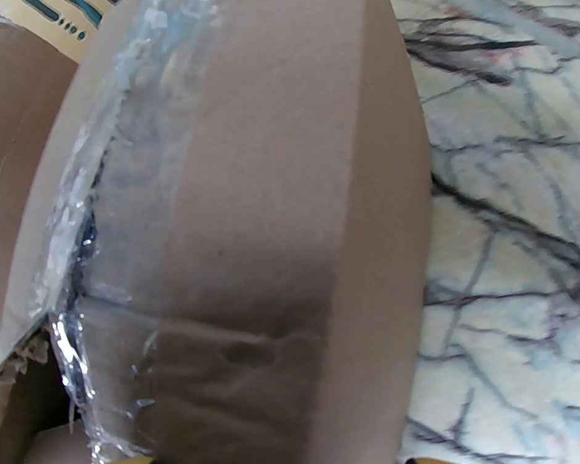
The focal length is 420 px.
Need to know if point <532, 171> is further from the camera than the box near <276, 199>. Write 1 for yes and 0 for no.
1
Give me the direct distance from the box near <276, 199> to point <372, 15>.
5.8 cm
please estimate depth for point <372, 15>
9.8 cm
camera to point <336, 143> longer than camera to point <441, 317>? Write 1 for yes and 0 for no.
0
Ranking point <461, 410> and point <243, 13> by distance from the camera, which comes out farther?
point <461, 410>
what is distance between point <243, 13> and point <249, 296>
7.6 cm
